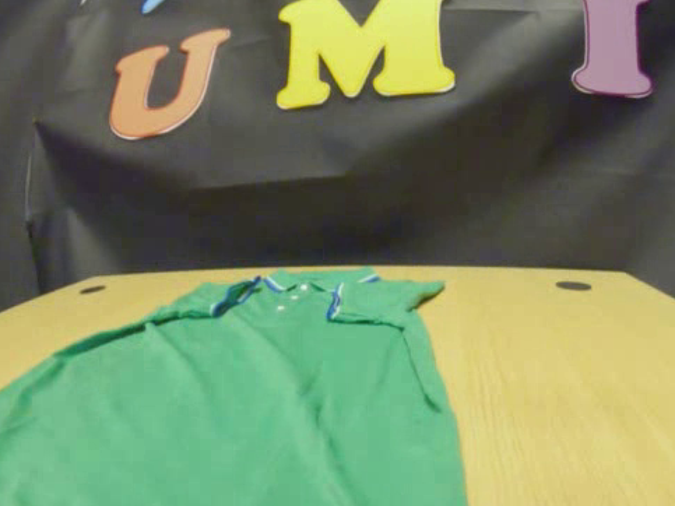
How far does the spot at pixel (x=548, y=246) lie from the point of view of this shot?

The spot at pixel (x=548, y=246) sits about 73.8 centimeters away.

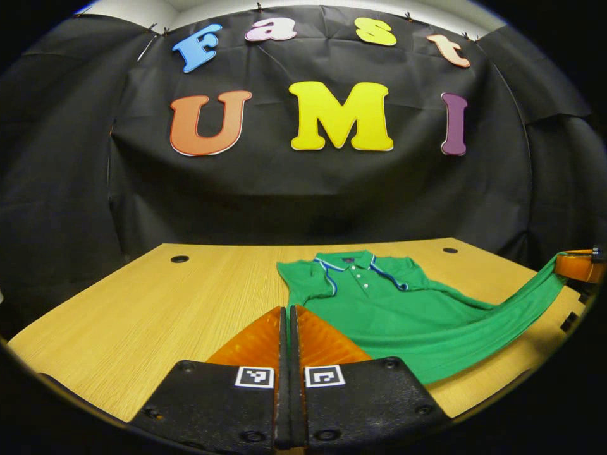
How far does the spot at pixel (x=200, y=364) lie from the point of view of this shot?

The spot at pixel (x=200, y=364) sits about 6.1 centimeters away.

